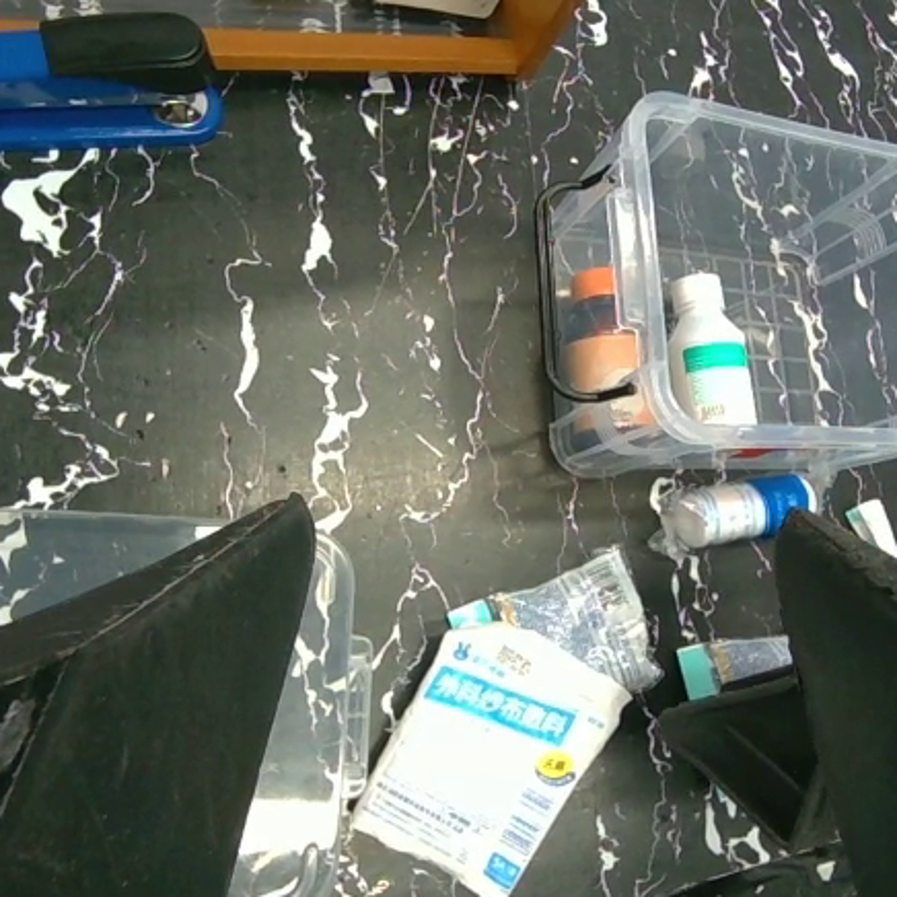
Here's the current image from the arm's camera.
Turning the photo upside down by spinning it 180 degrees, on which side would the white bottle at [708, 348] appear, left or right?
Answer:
Left
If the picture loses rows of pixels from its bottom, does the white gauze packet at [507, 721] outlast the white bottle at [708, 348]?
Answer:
No
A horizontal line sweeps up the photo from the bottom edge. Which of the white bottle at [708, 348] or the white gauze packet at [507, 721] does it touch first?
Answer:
The white gauze packet
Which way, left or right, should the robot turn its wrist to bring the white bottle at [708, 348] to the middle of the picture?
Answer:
Right
